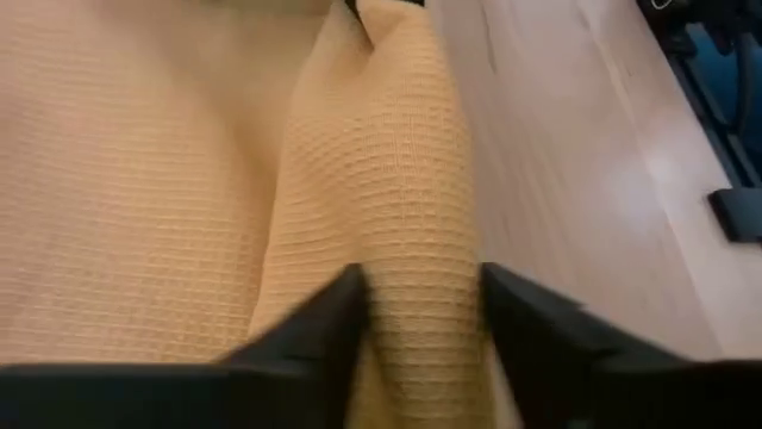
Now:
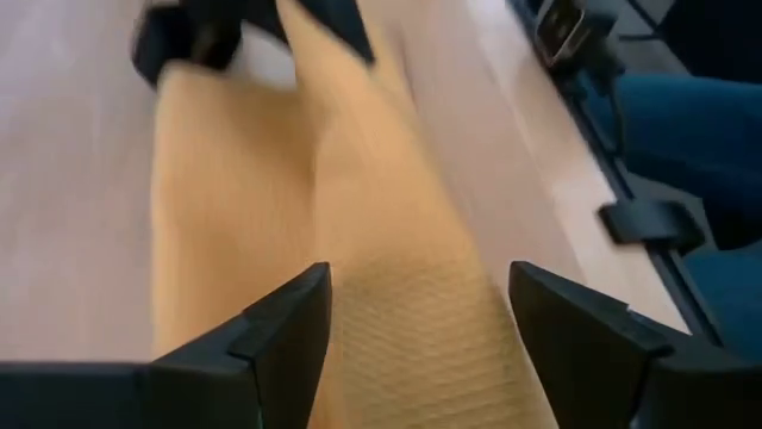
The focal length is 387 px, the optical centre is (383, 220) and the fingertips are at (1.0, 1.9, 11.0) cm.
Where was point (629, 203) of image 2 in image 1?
[746, 191]
